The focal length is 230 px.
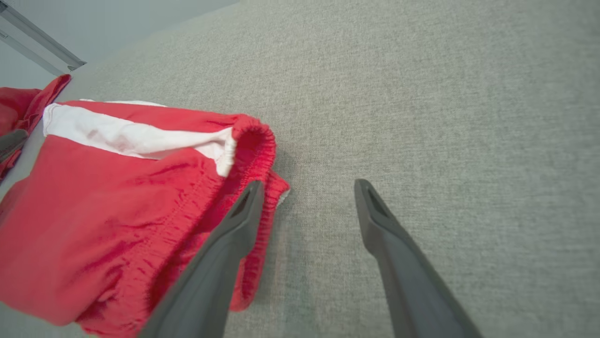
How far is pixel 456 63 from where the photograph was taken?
0.475 feet

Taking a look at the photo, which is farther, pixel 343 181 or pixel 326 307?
pixel 343 181

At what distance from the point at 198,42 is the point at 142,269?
0.863ft

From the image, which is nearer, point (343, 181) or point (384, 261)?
point (384, 261)

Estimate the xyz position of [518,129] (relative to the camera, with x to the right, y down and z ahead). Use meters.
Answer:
(0.114, -0.020, 0.117)

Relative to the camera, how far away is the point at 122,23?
72.2cm

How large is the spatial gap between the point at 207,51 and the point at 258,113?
0.439 ft

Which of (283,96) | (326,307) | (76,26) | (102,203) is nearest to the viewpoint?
(326,307)

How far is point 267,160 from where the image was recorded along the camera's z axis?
0.432 feet

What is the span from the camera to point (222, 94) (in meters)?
0.20

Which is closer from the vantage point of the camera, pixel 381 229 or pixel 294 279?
pixel 381 229

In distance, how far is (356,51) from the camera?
17.6 cm

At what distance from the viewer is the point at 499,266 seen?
0.323 feet

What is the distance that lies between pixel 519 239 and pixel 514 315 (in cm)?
3.2

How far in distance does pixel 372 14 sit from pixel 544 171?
0.17 m

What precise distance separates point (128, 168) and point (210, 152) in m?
0.09

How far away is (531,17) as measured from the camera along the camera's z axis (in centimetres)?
14.4

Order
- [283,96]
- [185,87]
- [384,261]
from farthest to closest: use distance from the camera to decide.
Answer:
1. [185,87]
2. [283,96]
3. [384,261]

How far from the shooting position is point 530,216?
101mm

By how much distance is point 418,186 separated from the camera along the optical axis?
0.12 metres

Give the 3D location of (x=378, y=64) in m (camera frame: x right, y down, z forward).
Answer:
(0.056, -0.074, 0.164)

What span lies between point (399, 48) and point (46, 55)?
46.28 inches

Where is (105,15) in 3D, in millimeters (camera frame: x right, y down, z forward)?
(-617, -486, 696)
